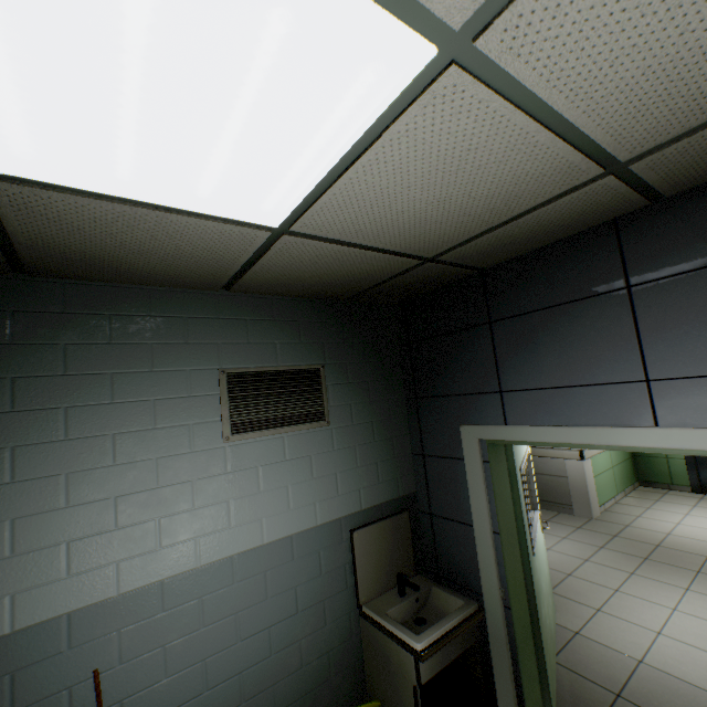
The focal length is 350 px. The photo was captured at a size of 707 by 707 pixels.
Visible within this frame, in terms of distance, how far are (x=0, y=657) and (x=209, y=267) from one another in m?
2.02

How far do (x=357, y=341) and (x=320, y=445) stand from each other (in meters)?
0.90

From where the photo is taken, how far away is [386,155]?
1.18 metres

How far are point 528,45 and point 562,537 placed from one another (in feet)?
21.0

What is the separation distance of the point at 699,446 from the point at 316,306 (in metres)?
2.36

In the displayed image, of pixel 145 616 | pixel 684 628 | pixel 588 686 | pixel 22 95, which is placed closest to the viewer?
pixel 22 95

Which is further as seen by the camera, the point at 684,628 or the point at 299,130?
the point at 684,628

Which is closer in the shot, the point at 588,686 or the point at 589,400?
the point at 589,400

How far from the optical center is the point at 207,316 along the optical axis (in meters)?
2.31

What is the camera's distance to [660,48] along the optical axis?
2.90 feet

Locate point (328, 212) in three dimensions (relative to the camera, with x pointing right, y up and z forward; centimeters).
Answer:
(-11, 60, 151)

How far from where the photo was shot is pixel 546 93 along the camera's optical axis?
39.0 inches

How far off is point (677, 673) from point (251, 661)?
340 centimetres

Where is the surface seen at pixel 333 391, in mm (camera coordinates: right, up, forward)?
(-161, -299, 2777)

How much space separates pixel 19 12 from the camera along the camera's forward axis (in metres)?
0.66

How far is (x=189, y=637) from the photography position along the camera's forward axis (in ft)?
6.53

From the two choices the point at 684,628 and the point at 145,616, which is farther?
the point at 684,628

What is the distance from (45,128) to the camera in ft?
3.05

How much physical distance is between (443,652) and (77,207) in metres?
3.06

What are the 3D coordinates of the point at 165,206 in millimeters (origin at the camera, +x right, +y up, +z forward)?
(-723, 566, 1357)

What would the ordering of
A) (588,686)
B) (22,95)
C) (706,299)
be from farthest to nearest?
(588,686) > (706,299) > (22,95)

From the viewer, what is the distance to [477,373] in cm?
258

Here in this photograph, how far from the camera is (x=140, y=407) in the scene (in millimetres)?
2021
